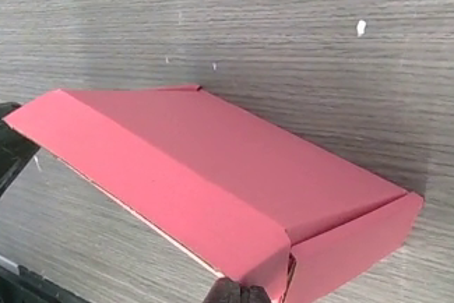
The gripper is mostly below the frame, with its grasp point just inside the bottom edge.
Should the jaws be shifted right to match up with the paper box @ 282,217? Yes
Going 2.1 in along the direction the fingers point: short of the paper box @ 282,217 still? No
